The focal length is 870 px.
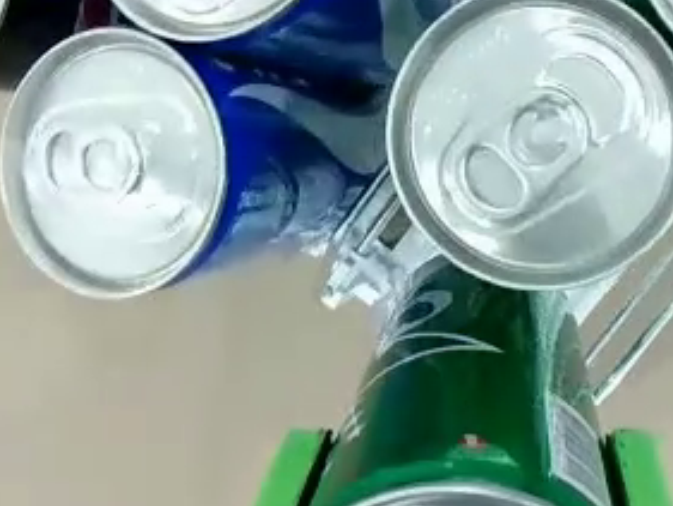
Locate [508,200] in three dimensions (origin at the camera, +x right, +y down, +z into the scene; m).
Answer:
(0.029, -0.009, 0.143)

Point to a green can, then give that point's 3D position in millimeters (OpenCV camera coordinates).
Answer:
[465, 456], at (16, 26, 107)

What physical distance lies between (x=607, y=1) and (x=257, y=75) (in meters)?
0.079

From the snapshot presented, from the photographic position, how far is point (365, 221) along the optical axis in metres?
0.288

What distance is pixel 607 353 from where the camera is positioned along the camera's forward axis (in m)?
0.280

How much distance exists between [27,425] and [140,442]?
0.058 m

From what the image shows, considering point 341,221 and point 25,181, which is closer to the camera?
point 25,181

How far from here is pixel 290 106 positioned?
194 mm

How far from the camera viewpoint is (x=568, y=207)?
14.0 cm

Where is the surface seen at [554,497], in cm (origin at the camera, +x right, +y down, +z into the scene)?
(2.6, 3.0, 10.1)

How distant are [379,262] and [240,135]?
0.445ft

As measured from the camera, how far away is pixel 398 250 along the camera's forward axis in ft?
0.939

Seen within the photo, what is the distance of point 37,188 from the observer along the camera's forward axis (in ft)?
0.554

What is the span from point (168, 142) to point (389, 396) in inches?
2.50

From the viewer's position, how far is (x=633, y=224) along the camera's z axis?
138 millimetres

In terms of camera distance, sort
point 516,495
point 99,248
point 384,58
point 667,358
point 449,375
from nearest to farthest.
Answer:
point 516,495 → point 449,375 → point 99,248 → point 384,58 → point 667,358

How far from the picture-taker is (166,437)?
335 mm

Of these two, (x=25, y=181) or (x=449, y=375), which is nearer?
(x=449, y=375)
